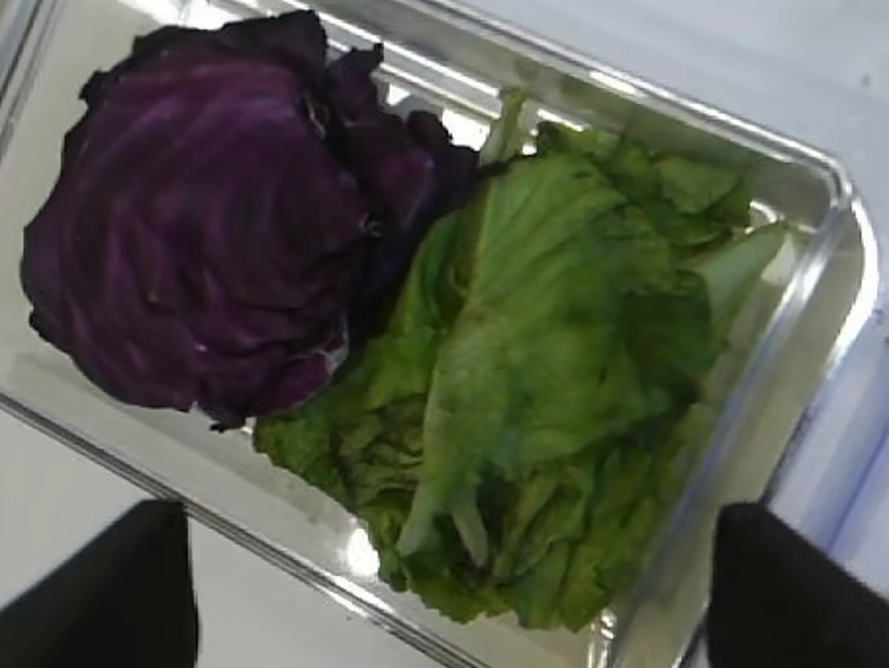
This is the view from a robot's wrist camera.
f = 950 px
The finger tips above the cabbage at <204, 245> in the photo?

No.

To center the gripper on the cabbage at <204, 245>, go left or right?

Left, no doubt.

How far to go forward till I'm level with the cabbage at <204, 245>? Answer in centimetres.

About 11.8 cm along the axis.

